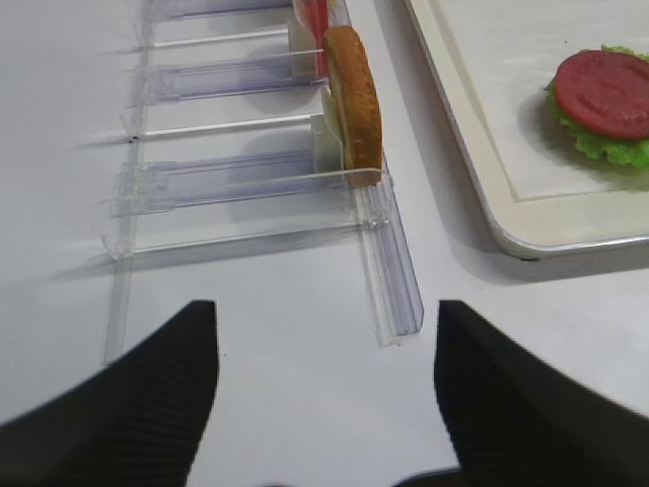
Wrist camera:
Please tell me the depth of point (489, 349) as seen from the camera. (in meters) Just the number.
0.09
Could you estimate how far point (633, 215) is from the camera (meters)? Just the number.
0.33
Measure point (408, 25) to point (339, 81), straight line. (in meters) Just the number.
0.21
Does point (408, 25) appear deeper in the image than point (285, 379)?
yep
Checking: how far is point (376, 443) from my camera right now (meters)? Just the number.
0.26
Now determine: point (339, 81) or point (514, 464), which is farther from the camera?
point (339, 81)
